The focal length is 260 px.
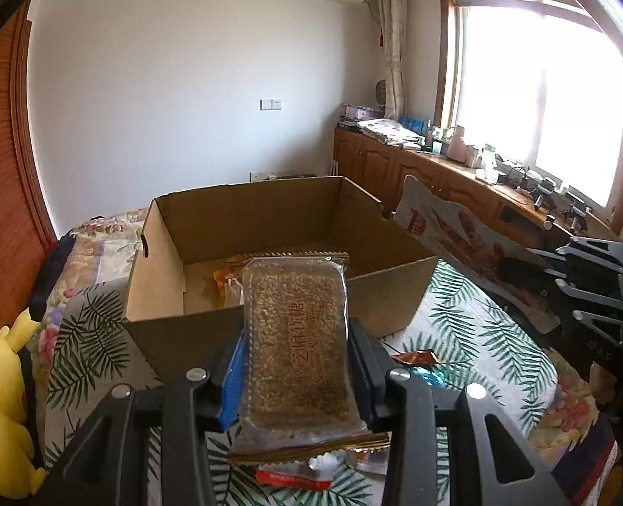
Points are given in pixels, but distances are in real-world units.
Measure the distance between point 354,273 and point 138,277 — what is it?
310 millimetres

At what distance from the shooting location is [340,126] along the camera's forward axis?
2040 millimetres

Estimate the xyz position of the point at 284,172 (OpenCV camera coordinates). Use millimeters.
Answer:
(-230, -688, 2151)

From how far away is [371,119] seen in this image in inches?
73.69

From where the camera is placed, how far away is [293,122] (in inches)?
75.90

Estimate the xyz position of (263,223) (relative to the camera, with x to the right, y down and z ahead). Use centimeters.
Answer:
(-7.6, -4.6, 40.8)

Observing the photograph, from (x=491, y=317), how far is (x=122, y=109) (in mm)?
2124

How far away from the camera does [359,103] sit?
205.8cm

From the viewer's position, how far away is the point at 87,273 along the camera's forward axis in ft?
2.028

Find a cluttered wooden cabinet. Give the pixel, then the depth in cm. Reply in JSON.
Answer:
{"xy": [451, 174], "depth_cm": 123.5}

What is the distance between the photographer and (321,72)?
5.780 feet

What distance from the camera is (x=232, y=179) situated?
1.978 meters

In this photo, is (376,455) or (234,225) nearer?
(376,455)

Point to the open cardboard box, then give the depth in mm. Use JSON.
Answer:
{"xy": [166, 340], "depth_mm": 169}

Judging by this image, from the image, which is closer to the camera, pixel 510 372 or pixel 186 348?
pixel 186 348

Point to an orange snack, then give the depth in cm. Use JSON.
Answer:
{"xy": [228, 287], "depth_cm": 33.9}

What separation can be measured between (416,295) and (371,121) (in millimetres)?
1829

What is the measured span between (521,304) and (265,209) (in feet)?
1.164

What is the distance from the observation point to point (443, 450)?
0.601ft

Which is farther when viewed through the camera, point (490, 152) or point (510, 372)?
point (490, 152)

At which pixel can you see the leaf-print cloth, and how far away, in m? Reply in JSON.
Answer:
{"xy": [481, 349], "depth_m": 0.291}
